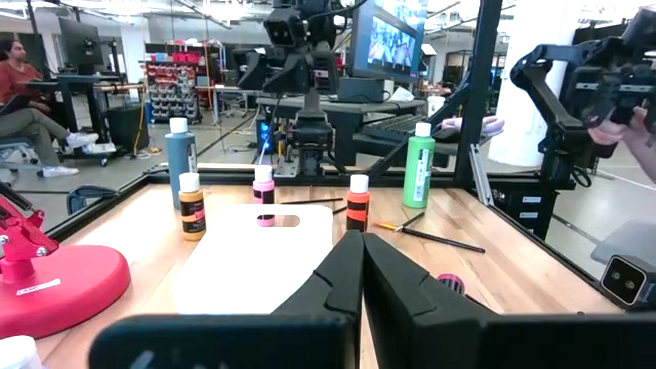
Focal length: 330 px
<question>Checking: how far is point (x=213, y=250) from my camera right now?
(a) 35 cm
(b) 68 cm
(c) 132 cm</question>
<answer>a</answer>
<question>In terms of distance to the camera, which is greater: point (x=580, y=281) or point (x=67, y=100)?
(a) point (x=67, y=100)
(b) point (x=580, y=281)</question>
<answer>a</answer>
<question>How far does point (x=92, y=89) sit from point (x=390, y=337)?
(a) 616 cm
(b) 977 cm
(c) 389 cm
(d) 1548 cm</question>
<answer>c</answer>
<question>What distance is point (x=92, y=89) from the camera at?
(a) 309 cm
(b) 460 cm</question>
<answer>a</answer>
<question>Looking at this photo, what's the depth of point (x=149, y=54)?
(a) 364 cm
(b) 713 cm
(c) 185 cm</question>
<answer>a</answer>
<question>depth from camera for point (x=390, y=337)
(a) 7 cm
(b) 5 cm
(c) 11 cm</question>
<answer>a</answer>
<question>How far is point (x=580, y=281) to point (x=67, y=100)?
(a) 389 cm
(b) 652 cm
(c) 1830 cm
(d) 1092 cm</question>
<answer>a</answer>
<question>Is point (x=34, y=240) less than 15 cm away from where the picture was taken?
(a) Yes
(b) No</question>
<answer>b</answer>
